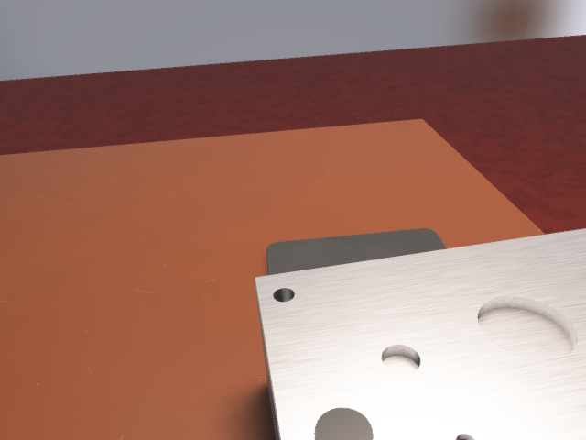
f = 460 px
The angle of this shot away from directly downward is 60°.
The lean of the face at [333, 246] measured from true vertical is 90°.
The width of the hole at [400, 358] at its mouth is 16 mm.
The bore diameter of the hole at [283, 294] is 11 mm.
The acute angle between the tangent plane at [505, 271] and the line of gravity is 90°.
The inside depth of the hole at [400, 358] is 6 mm.
